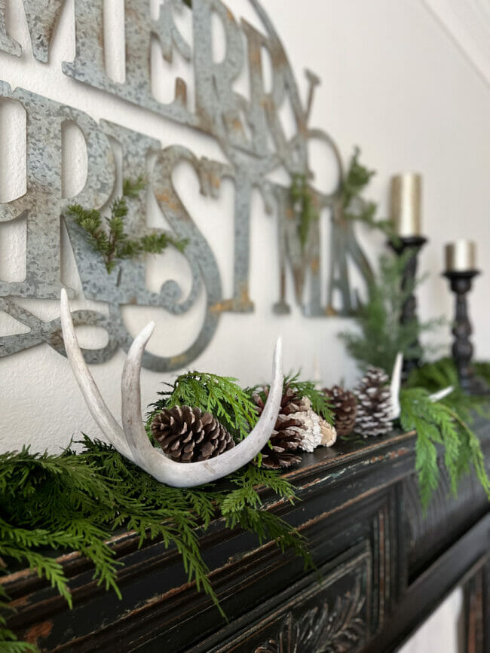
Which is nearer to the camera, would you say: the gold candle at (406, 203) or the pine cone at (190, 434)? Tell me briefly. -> Going with the pine cone.
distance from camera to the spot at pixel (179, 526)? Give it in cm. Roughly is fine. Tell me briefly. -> Somewhere near 63 cm.
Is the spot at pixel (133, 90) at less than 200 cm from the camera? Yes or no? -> yes
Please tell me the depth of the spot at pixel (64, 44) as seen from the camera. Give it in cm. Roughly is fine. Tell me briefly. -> Maybe 77 cm.
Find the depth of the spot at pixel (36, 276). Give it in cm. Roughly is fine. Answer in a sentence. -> The depth is 74 cm.
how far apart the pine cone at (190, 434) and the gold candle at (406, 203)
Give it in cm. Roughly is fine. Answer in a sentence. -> My estimate is 80 cm.
